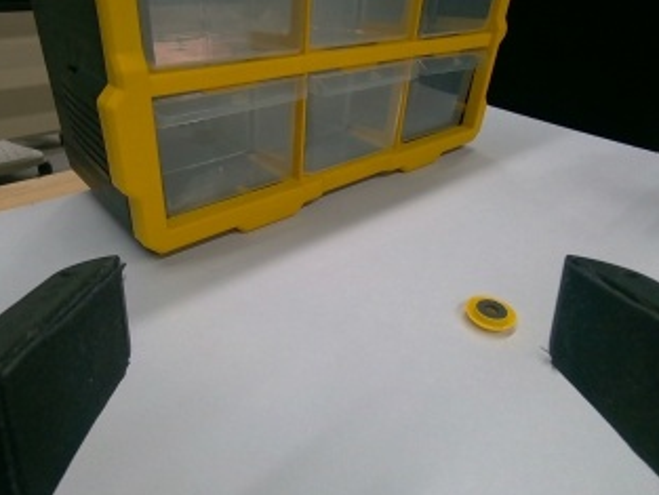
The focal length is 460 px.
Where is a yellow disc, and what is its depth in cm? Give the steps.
Location: (491, 314)
Endpoints: (465, 308), (516, 320)
Size in pixels = √((516 − 465)² + (320 − 308)²) = 52 px
Actual size ≈ 2.9 cm
Distance from the camera = focal length × actual size ÷ size in pixels = 460 × 2.9 ÷ 52 = 25.7 cm
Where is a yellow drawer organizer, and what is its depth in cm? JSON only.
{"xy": [243, 100], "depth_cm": 29.3}
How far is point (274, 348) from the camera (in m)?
0.248
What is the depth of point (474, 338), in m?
0.259
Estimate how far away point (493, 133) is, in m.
0.553
